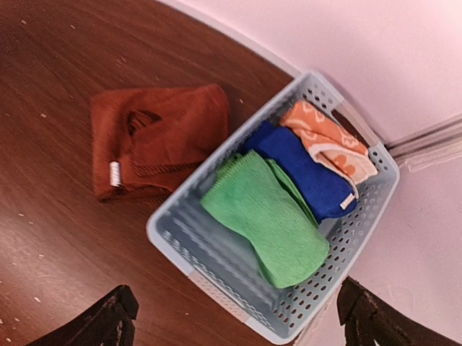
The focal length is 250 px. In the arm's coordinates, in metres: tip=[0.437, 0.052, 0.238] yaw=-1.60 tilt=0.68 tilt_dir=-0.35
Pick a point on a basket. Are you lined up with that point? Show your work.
Basket: pixel (211, 254)
Going straight down, the gripper lands at: (196, 252)
Gap right in the picture ≈ 0.020 m
Gap up in the picture ≈ -0.002 m
Picture right, in the arm's axes = (cos(yaw), sin(yaw)) = (cos(-1.60), sin(-1.60)) = (-0.029, -1.000)
Picture up, in the arm's axes = (-sin(yaw), cos(yaw)) = (1.000, -0.029)
Move = gap right * picture right + gap up * picture up = 0.020 * (-0.029, -1.000) + (-0.002) * (1.000, -0.029) = (-0.003, -0.020) m
Target = tip + move = (0.437, 0.052) + (-0.003, -0.020) = (0.434, 0.032) m
Distance to move = sqrt((-0.003)^2 + (-0.020)^2) = 0.02022 m
Lined up (within 0.02 m)? 0.02022 >= 0.02, so no
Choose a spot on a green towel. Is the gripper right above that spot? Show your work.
Green towel: pixel (247, 200)
Going straight down, the gripper lands at: (196, 252)
Gap right in the picture ≈ 0.050 m
Gap up in the picture ≈ 0.061 m
Picture right, in the arm's axes = (cos(yaw), sin(yaw)) = (cos(-1.60), sin(-1.60)) = (-0.029, -1.000)
Picture up, in the arm's axes = (-sin(yaw), cos(yaw)) = (1.000, -0.029)
Move = gap right * picture right + gap up * picture up = 0.050 * (-0.029, -1.000) + 0.061 * (1.000, -0.029) = (0.060, -0.052) m
Target = tip + move = (0.437, 0.052) + (0.060, -0.052) = (0.497, 0.000) m
Distance to move = sqrt(0.060^2 + (-0.052)^2) = 0.079 m
Lined up (within 0.02 m)? 0.079 >= 0.02, so no
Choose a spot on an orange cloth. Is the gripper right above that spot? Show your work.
Orange cloth: pixel (329, 144)
Going straight down, the gripper lands at: (196, 252)
Gap right in the picture ≈ 0.150 m
Gap up in the picture ≈ 0.126 m
Picture right, in the arm's axes = (cos(yaw), sin(yaw)) = (cos(-1.60), sin(-1.60)) = (-0.029, -1.000)
Picture up, in the arm's axes = (-sin(yaw), cos(yaw)) = (1.000, -0.029)
Move = gap right * picture right + gap up * picture up = 0.150 * (-0.029, -1.000) + 0.126 * (1.000, -0.029) = (0.122, -0.154) m
Target = tip + move = (0.437, 0.052) + (0.122, -0.154) = (0.559, -0.102) m
Distance to move = sqrt(0.122^2 + (-0.154)^2) = 0.196 m
Lined up (within 0.02 m)? 0.196 >= 0.02, so no
